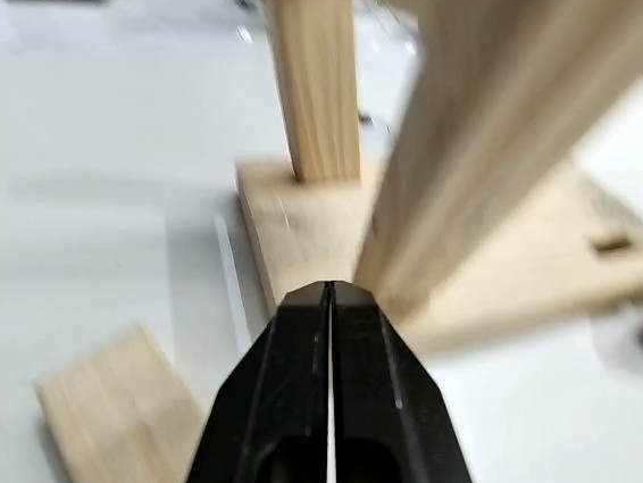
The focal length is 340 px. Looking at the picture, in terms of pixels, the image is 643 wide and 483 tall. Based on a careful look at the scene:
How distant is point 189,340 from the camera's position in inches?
5.70

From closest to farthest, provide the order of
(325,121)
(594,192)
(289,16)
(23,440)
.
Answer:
(23,440) < (289,16) < (325,121) < (594,192)

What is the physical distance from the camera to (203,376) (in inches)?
5.30

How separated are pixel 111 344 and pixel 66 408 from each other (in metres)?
0.023

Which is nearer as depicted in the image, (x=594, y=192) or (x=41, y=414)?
(x=41, y=414)

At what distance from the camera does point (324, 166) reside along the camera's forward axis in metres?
0.193

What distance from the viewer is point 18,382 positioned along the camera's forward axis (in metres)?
0.126

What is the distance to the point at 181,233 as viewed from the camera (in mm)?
189

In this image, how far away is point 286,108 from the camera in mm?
176

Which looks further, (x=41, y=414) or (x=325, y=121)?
(x=325, y=121)

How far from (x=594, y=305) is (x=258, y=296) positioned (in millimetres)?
167

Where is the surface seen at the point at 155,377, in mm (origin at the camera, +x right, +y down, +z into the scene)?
(-56, 46, 115)

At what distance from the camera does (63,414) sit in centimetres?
10.3

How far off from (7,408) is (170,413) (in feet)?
0.214

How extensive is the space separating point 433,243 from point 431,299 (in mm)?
52

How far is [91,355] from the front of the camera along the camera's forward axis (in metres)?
0.119

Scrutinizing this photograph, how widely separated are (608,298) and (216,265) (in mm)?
198

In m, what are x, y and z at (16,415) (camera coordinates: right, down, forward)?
(-0.108, 0.061, 0.117)

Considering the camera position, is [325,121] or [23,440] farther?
[325,121]

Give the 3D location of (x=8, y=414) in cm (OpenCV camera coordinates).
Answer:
(-11.0, 6.1, 11.7)

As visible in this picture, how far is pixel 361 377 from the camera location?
2.33 inches

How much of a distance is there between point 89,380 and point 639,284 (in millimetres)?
247

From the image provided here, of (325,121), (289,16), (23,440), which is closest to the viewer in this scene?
(23,440)
